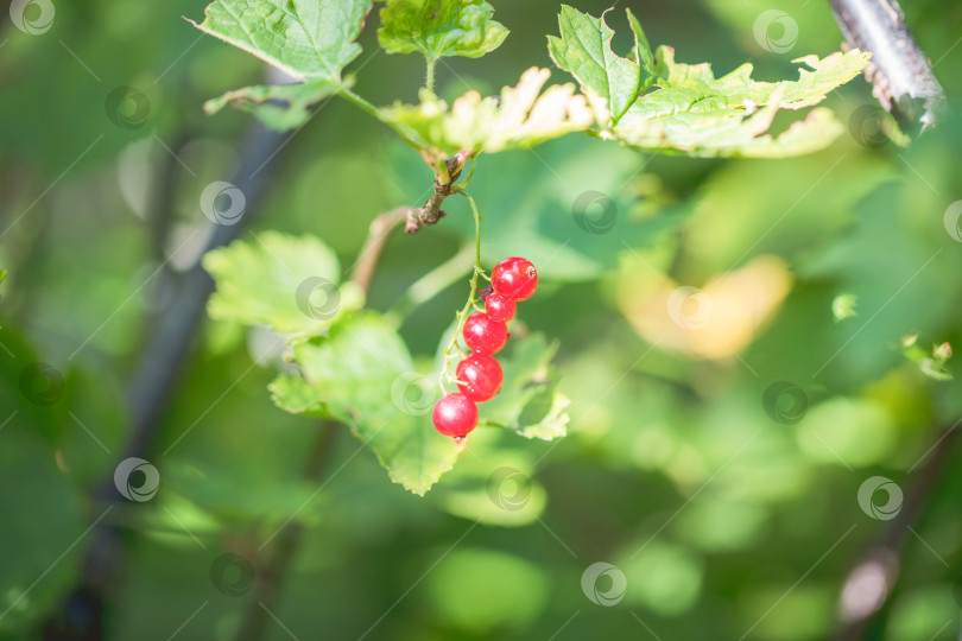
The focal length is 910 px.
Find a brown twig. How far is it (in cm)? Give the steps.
Pixel: (440, 192)
Opposite edges: (412, 233), (463, 150)
Size in the image = √((463 - 412)² + (233 - 150)²) = 97 px
Real size ≈ 1.8 cm
Distance = focal length × real size / size in the image = 910 × 1.8 / 97 = 16.9 cm
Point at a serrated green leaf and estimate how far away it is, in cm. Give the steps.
Pixel: (696, 96)
Opposite edges: (556, 63), (841, 127)
Size in the image = √((841 - 556)² + (127 - 63)²) = 292 px
Real size ≈ 5.4 cm
Distance = focal length × real size / size in the image = 910 × 5.4 / 292 = 16.8 cm
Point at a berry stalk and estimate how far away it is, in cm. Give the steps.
Pixel: (472, 296)
Opposite edges: (445, 393), (472, 167)
Size in the image = √((472 - 445)² + (393 - 167)²) = 228 px
Real size ≈ 4.6 cm
Distance = focal length × real size / size in the image = 910 × 4.6 / 228 = 18.4 cm
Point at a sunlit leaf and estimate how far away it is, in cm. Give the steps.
Pixel: (493, 116)
Opposite edges: (384, 121), (588, 107)
Size in the image = √((588 - 384)² + (121 - 107)²) = 204 px
Real size ≈ 3.3 cm
Distance = focal length × real size / size in the image = 910 × 3.3 / 204 = 14.7 cm
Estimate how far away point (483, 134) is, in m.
0.14
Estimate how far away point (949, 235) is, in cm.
23.7
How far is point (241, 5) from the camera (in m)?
0.17
